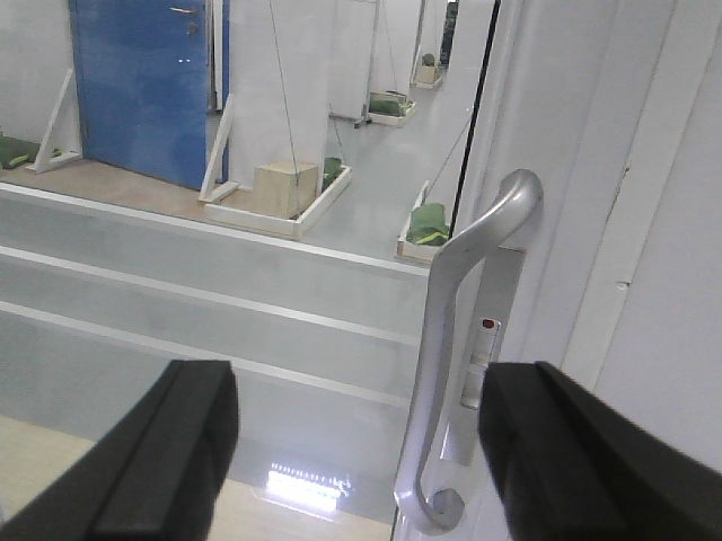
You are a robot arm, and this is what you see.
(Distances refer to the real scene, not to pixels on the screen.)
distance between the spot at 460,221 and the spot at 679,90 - 0.158 m
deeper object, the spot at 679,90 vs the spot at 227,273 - The spot at 227,273
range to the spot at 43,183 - 0.510 m
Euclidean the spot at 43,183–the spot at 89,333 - 0.154 m
